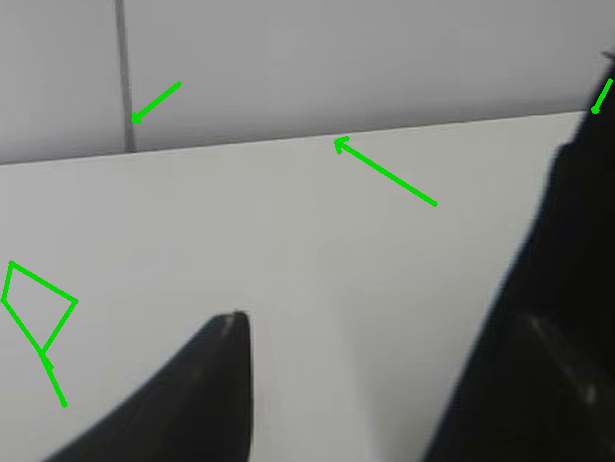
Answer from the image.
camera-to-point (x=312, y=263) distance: 35.9 centimeters
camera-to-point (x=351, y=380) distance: 30.0 centimeters
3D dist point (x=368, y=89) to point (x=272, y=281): 19.0 centimeters
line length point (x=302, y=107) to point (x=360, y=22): 6.7 centimeters
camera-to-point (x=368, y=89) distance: 48.3 centimeters
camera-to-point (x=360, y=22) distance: 45.4 centimeters
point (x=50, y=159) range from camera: 45.6 centimeters
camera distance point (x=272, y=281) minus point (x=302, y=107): -13.3 centimeters
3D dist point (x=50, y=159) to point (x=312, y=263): 19.3 centimeters
